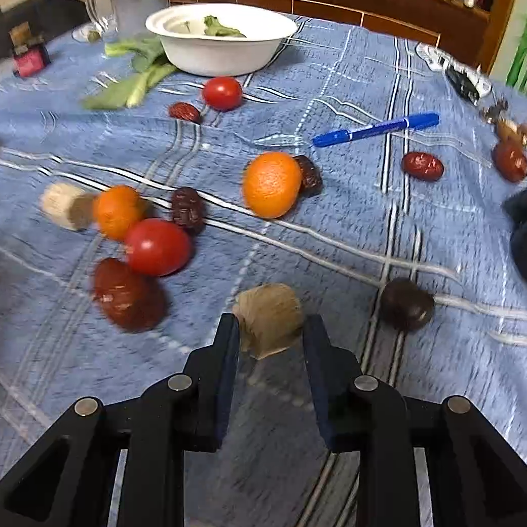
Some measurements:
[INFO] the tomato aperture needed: 1.3in.
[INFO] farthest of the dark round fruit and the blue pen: The blue pen.
